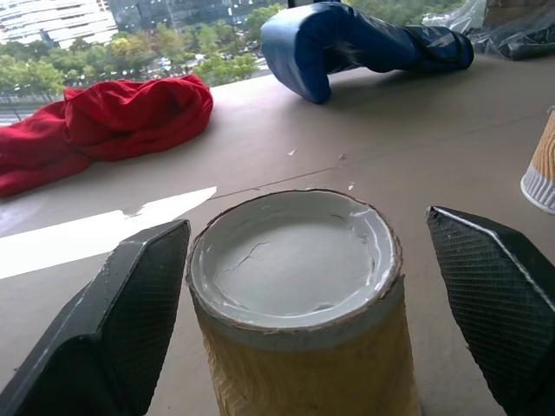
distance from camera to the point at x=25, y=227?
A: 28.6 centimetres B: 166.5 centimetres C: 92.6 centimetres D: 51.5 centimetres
A

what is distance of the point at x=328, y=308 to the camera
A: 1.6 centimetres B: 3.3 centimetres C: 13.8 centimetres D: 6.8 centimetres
D

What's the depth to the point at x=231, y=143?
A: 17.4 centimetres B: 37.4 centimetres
B

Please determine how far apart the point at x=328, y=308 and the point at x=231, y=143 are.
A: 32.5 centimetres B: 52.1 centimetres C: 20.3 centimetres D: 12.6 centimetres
A

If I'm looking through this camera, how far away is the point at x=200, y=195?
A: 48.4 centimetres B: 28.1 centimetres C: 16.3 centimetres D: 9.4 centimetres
B

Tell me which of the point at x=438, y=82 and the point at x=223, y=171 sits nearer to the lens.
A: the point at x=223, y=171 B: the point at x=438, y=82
A

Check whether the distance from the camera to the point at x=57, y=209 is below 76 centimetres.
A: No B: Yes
B

